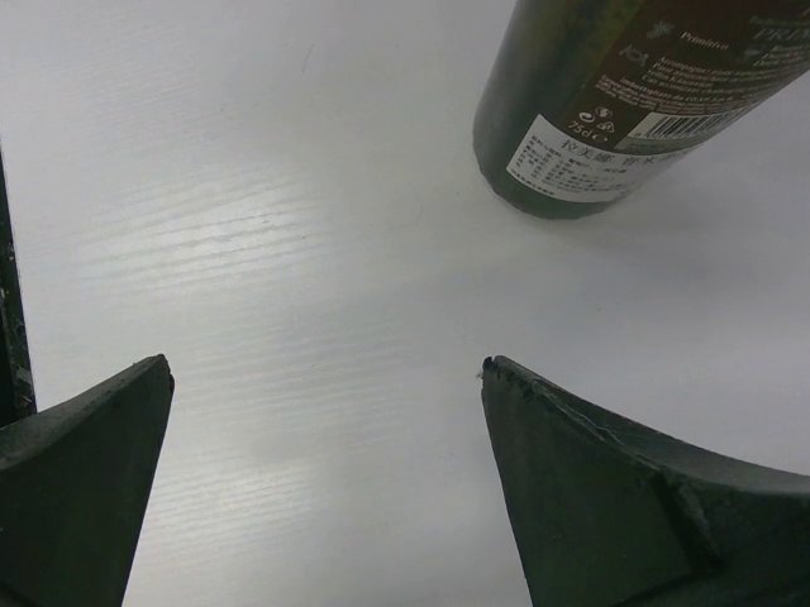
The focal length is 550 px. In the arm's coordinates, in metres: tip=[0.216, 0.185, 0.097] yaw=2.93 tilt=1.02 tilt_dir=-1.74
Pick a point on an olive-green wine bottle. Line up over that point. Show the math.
Olive-green wine bottle: pixel (625, 76)
Where the gripper would land: (340, 371)
Gap right in the image ≈ 0.073 m
Gap up in the image ≈ 0.067 m
Image right, in the arm's axes = (cos(yaw), sin(yaw)) = (cos(2.93), sin(2.93)) = (-0.978, 0.210)
Image up, in the arm's axes = (-sin(yaw), cos(yaw)) = (-0.210, -0.978)
Move = gap right × image right + gap up × image up = 0.073 × (-0.978, 0.210) + 0.067 × (-0.210, -0.978) = (-0.085, -0.050) m
Goal = tip + move = (0.216, 0.185) + (-0.085, -0.050) = (0.131, 0.135) m
Length of the move = √((-0.085)² + (-0.050)²) = 0.099 m
Lined up already (within 0.02 m)? 0.099 ≥ 0.02, so no
